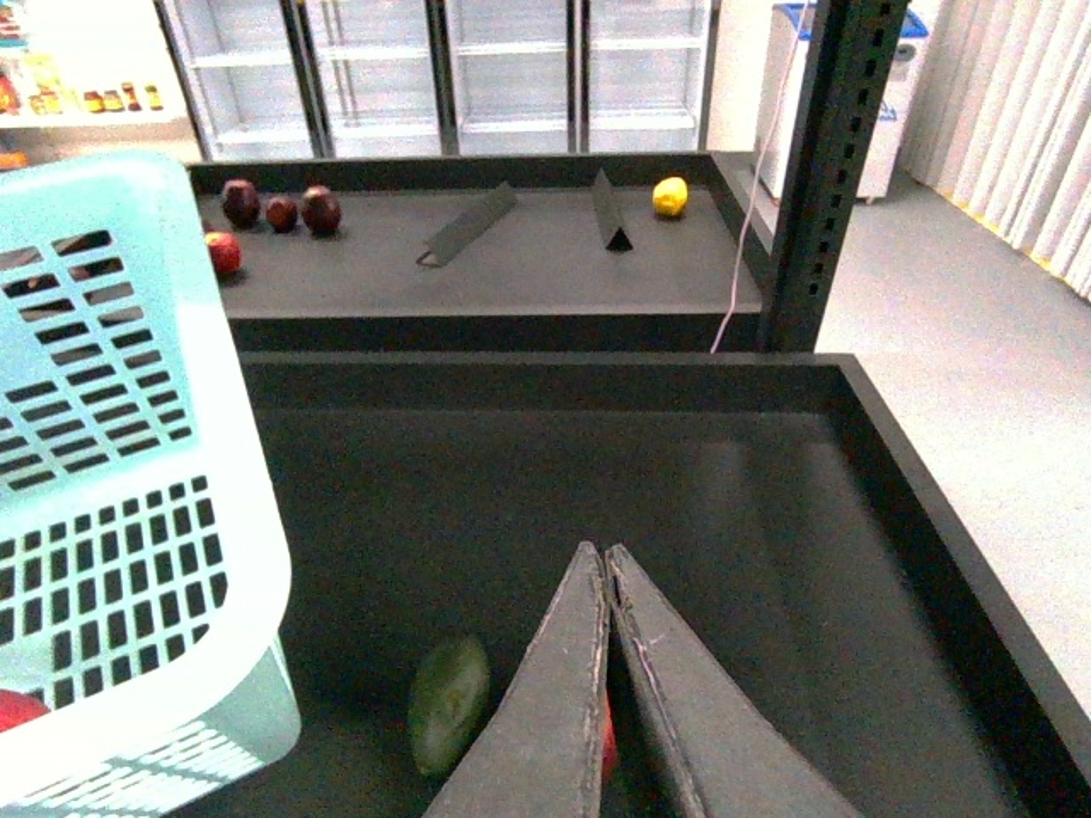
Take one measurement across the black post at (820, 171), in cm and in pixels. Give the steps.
Real span ~ 7.2 cm
Opposite edges: (789, 163), (858, 181)
Span in the image = sqrt((858 - 789)**2 + (181 - 163)**2) = 71 px
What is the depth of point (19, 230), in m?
0.322
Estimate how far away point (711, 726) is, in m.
0.065
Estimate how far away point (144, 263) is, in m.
0.346
